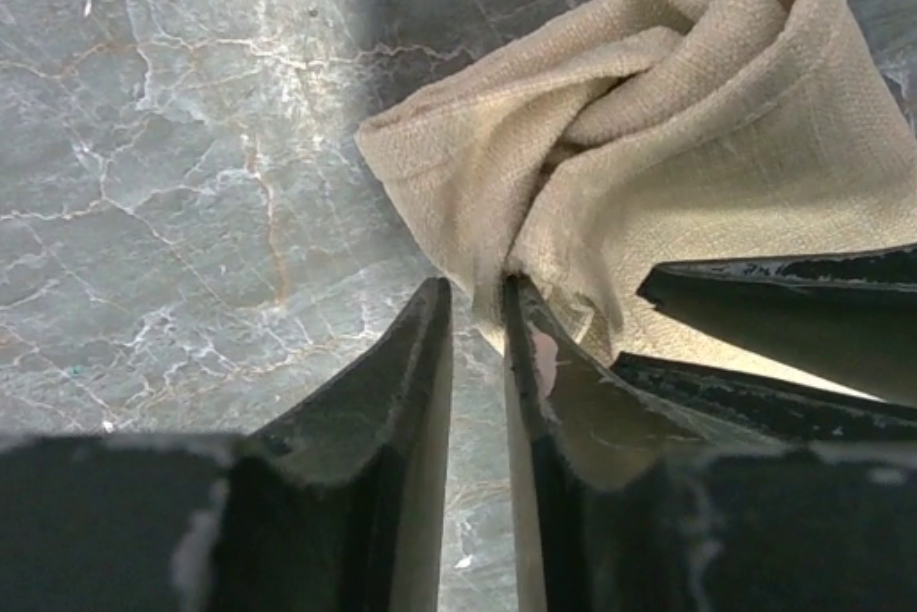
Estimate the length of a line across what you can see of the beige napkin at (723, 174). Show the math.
Real size: about 8.6 cm
Edges: (476, 319), (883, 82)
Apparent size = sqrt((883 - 476)^2 + (319 - 82)^2) = 471 px
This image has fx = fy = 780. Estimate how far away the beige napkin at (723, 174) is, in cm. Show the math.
Depth = focal length * real size / apparent size = 780 * 8.6 / 471 = 14.2 cm
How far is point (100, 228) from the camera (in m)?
0.163
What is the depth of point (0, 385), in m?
0.181
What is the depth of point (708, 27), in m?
0.131
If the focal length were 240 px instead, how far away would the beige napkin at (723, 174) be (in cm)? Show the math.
Depth = focal length * real size / apparent size = 240 * 8.6 / 471 = 4.4 cm
